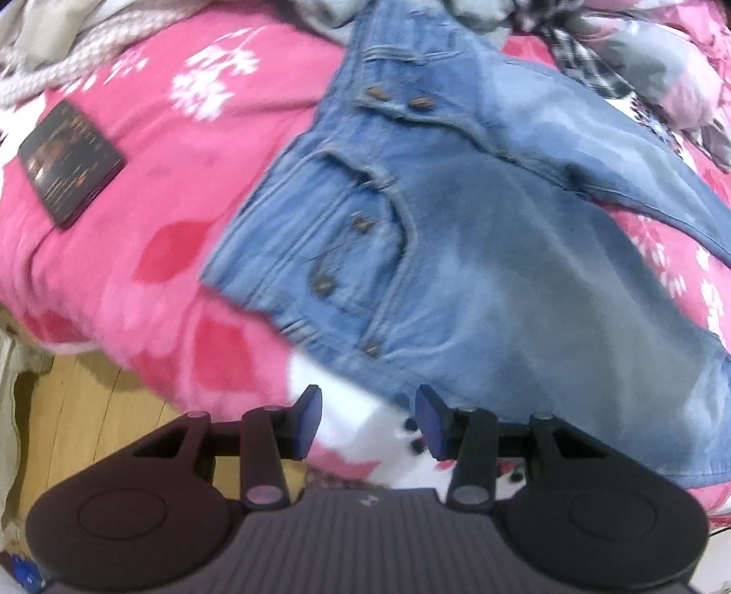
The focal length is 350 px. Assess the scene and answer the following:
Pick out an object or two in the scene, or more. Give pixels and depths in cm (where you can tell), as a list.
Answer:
- dark booklet (70, 162)
- jeans (459, 235): 21.1 cm
- pink flowered blanket (145, 188): 20.7 cm

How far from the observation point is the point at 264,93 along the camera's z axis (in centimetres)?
24.3

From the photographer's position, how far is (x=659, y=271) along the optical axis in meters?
0.266

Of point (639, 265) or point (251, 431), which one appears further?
point (639, 265)

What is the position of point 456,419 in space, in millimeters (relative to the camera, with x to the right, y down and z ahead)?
(28, 38, 102)

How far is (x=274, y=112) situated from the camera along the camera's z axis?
240 millimetres

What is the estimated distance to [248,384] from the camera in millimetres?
195

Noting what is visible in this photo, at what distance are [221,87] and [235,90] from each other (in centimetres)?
1.4

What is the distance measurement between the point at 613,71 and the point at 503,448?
1.984 feet

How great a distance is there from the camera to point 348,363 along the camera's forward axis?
182 mm

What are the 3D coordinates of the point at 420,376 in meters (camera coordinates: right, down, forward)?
(0.030, 0.043, 0.187)

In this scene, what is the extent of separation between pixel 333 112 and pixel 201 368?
0.663ft

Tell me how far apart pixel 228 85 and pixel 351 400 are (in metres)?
0.266

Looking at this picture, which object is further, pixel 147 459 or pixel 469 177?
pixel 469 177

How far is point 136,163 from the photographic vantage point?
0.210 metres

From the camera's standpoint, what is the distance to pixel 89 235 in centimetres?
19.5

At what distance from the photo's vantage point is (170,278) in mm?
199

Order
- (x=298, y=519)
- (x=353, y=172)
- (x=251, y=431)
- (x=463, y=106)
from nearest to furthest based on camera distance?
1. (x=298, y=519)
2. (x=251, y=431)
3. (x=353, y=172)
4. (x=463, y=106)
